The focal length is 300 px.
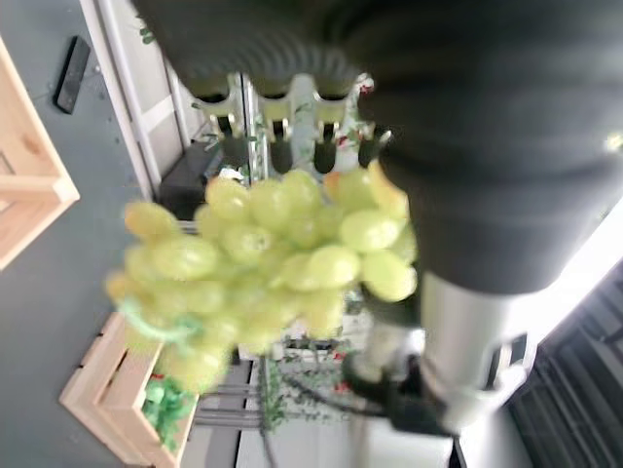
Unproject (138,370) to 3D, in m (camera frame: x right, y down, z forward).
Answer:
(-0.339, 0.224, 0.579)

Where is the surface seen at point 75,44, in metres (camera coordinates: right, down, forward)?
(-0.444, -0.379, 0.553)

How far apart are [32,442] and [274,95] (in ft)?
2.062

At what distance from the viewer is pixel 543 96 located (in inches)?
1.90

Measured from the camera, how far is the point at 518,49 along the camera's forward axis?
45 mm

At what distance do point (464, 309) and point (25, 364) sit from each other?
608 mm

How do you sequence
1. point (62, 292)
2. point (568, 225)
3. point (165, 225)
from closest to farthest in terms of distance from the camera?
point (568, 225) → point (165, 225) → point (62, 292)

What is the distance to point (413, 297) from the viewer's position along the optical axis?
137mm

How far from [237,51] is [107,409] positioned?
0.657 m

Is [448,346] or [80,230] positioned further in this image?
[80,230]

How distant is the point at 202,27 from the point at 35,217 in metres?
0.389

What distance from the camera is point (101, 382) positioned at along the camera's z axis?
543 mm

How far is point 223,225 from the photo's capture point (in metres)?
0.122

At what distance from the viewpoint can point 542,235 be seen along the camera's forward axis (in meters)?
0.063

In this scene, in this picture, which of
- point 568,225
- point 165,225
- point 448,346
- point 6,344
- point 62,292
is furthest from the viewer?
point 62,292

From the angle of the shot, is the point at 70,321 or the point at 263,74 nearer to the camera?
the point at 263,74

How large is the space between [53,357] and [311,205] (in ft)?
1.974

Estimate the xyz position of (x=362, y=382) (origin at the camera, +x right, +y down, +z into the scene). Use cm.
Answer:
(2.6, 7.8, 18.1)

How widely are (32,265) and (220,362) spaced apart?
514 mm

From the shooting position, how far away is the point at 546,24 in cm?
4.4

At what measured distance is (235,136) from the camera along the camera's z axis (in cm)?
12.8

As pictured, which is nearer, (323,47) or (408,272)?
(323,47)

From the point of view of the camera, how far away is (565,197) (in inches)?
2.28
